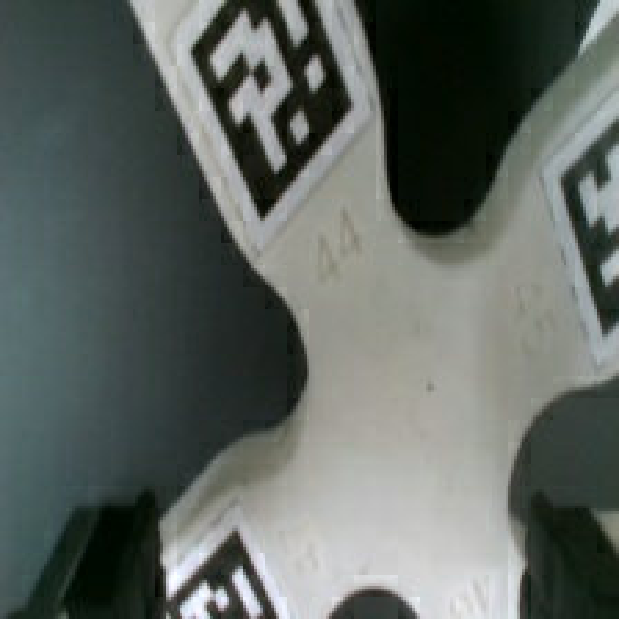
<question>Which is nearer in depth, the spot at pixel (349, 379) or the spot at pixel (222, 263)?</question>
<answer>spot at pixel (349, 379)</answer>
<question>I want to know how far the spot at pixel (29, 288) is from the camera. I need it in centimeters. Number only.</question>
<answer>12.5</answer>
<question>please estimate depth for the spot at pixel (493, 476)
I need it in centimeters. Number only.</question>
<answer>8.6</answer>
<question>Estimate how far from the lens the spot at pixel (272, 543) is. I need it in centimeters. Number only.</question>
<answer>9.1</answer>
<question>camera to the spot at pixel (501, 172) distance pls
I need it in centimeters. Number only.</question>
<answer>8.4</answer>
